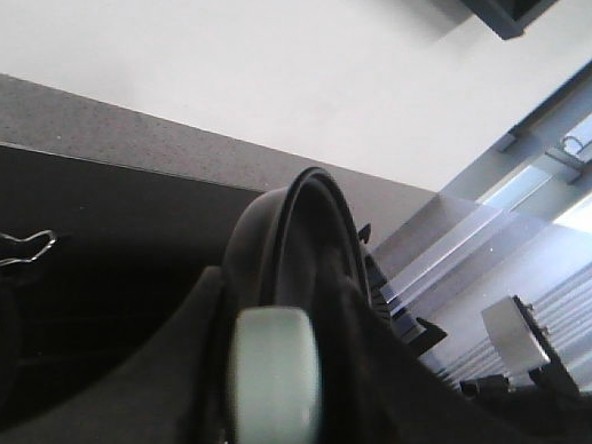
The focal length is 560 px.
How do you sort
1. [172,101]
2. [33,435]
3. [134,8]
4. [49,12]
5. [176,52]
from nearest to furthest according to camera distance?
[33,435]
[49,12]
[134,8]
[176,52]
[172,101]

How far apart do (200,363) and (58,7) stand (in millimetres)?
487

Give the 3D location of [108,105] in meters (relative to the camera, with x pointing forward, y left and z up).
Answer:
(0.604, 0.205, 0.127)

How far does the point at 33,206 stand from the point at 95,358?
0.441 ft

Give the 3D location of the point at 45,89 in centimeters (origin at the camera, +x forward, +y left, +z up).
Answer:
(54.6, 24.8, 13.1)

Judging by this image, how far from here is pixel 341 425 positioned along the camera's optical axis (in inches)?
3.33

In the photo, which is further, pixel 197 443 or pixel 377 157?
pixel 377 157

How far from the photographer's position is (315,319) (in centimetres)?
11.6

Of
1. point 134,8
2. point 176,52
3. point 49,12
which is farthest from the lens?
point 176,52

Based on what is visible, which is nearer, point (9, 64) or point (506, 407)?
point (506, 407)

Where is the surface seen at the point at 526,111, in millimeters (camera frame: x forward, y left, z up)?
(1072, -437, 211)

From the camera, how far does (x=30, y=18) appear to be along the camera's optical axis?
47.7cm

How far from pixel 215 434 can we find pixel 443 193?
1.21 metres

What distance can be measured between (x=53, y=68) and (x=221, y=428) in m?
0.53

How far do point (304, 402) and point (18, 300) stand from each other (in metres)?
0.34

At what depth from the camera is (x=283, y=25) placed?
24.19 inches

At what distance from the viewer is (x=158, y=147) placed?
2.031 feet

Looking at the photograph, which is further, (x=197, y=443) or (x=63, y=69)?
(x=63, y=69)

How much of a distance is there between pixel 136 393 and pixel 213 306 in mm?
33

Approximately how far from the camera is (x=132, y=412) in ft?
0.22

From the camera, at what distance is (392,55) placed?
748 millimetres

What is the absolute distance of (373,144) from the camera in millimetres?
916

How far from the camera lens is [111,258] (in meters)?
0.45
